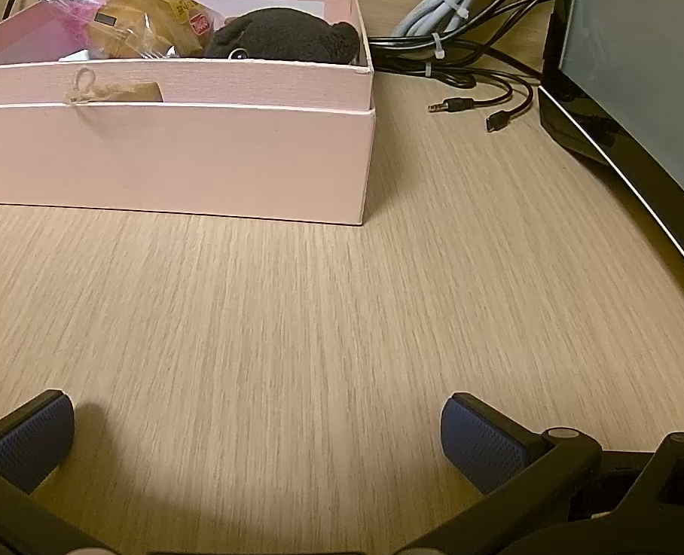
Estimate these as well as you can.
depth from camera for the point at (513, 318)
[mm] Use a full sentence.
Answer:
The point at (513, 318) appears at a camera distance of 197 millimetres.
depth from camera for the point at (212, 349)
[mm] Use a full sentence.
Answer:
The point at (212, 349) appears at a camera distance of 172 millimetres.
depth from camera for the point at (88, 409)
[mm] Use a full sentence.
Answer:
The point at (88, 409) appears at a camera distance of 148 millimetres.
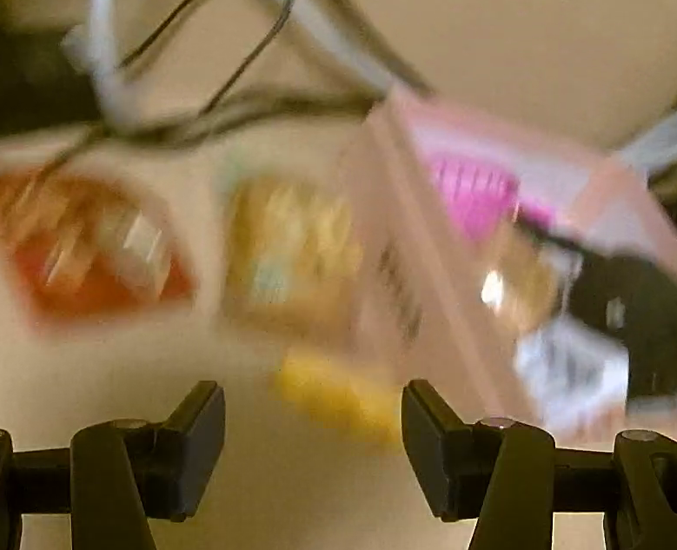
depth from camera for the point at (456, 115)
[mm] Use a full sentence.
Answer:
The point at (456, 115) appears at a camera distance of 337 millimetres.
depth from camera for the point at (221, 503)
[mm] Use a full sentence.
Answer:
The point at (221, 503) appears at a camera distance of 216 millimetres.
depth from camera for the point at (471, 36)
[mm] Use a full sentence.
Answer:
The point at (471, 36) appears at a camera distance of 367 millimetres.
